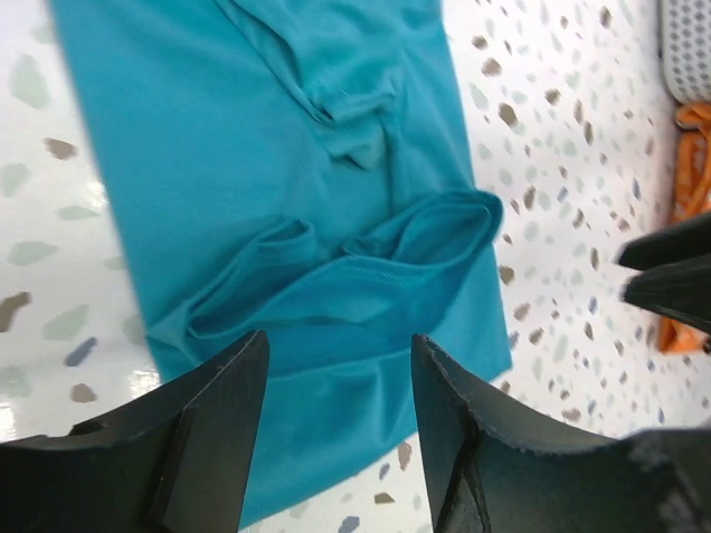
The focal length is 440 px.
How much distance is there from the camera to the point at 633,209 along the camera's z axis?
45.1cm

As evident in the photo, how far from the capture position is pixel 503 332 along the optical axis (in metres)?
0.335

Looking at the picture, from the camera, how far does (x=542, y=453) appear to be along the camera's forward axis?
0.044 meters

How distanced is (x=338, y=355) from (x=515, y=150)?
0.226m

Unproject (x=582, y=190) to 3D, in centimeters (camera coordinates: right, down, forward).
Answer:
(21.3, -7.1, 40.2)

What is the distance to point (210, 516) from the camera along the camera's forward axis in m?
0.089

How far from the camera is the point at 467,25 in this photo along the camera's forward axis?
12.49 inches

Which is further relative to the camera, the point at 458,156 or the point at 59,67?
the point at 458,156

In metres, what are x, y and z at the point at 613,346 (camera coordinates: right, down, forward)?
(0.268, 0.084, 0.444)

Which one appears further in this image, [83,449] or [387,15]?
[387,15]

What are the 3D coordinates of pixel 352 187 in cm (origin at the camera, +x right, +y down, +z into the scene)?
(-0.2, -4.9, 27.2)

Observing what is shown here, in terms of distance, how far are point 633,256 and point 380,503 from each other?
225 millimetres

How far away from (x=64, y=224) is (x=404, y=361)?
0.195 m

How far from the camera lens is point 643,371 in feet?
1.579

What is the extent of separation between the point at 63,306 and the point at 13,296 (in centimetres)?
1.8

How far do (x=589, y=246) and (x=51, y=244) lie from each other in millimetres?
421

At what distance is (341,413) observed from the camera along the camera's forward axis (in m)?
0.245

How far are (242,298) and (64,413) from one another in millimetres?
96

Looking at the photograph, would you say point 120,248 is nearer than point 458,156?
Yes

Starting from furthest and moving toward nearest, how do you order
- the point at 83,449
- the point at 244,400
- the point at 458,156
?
the point at 458,156
the point at 244,400
the point at 83,449

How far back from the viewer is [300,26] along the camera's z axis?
227 millimetres

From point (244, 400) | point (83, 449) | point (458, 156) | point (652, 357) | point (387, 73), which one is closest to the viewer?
point (83, 449)

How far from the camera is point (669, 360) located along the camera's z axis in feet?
1.680
